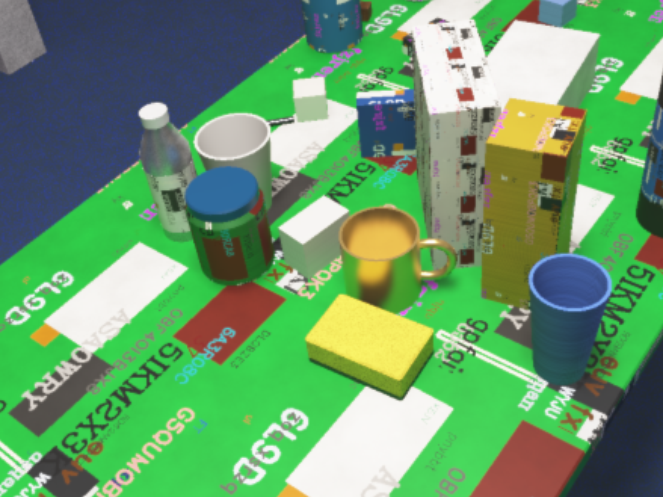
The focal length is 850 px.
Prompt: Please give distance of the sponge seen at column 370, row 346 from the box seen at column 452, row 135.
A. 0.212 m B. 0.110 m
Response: A

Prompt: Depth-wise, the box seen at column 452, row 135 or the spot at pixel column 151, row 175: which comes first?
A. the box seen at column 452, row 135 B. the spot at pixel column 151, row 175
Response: A

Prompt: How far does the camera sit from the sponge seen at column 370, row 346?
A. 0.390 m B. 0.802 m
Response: B

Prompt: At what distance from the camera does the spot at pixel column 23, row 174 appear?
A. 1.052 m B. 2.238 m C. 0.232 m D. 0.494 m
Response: B

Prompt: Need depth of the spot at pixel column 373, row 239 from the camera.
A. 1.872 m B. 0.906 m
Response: B

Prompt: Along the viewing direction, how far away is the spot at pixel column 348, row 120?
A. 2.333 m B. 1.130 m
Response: B

